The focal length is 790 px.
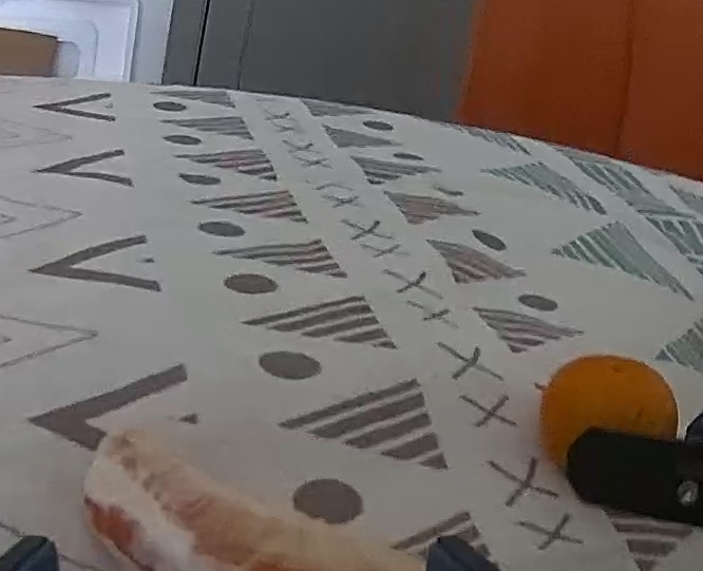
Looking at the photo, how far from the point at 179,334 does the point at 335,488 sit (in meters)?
0.070

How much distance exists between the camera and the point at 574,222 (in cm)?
40.3

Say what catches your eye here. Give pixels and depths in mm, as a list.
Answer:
- peeled pomelo segment [255, 568]: 141 mm
- orange chair [625, 61]: 811 mm

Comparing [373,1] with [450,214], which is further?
[373,1]

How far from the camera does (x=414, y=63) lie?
1.710 meters

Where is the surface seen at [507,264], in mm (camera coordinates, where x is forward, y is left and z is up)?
(340, -68, 10)

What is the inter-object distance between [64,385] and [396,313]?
0.389 ft

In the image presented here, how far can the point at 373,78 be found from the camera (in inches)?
67.06

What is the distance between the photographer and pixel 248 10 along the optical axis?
156.0cm

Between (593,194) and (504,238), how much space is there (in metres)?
0.120

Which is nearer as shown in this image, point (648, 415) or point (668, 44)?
point (648, 415)

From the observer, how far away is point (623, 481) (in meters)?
0.165

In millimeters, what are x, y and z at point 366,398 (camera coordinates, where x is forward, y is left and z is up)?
(225, -5, -32)

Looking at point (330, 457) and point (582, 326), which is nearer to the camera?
point (330, 457)

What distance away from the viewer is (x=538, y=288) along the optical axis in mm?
328

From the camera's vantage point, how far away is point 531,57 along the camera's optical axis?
28.11 inches

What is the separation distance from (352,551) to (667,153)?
804mm

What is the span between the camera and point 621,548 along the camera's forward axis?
205mm
